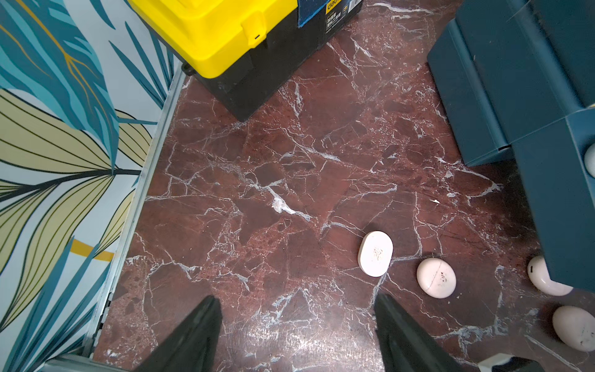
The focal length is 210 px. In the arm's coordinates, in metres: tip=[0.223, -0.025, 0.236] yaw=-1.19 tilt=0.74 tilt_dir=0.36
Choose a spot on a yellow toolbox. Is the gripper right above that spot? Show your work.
Yellow toolbox: pixel (211, 30)
Where the gripper would land: (294, 263)
Error right in the image ~ -0.086 m
Error up in the image ~ 0.223 m
Image right, in the arm's axes = (cos(yaw), sin(yaw)) = (cos(-1.19), sin(-1.19)) = (0.372, -0.928)
Image up, in the arm's axes = (-sin(yaw), cos(yaw)) = (0.928, 0.372)
Move = error right * image right + error up * image up = -0.086 * (0.372, -0.928) + 0.223 * (0.928, 0.372) = (0.175, 0.163) m
Target = tip + move = (0.223, -0.025) + (0.175, 0.163) = (0.398, 0.138) m
Distance to move = sqrt(0.175**2 + 0.163**2) = 0.239 m
Lined up (within 0.02 m)? 0.239 >= 0.02, so no
